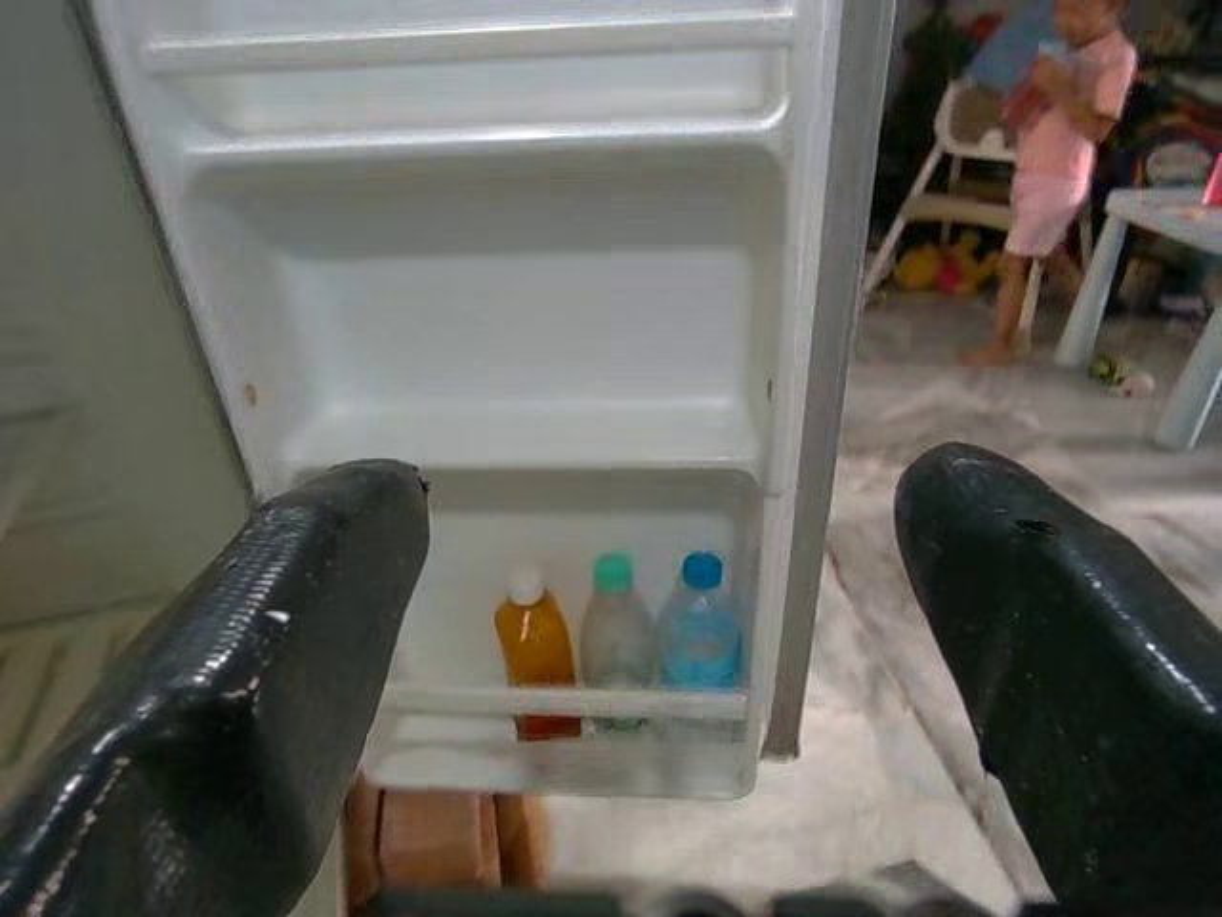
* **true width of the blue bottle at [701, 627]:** 5.9 centimeters
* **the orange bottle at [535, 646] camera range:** 62.2 centimeters
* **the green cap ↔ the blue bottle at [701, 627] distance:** 7.9 centimeters
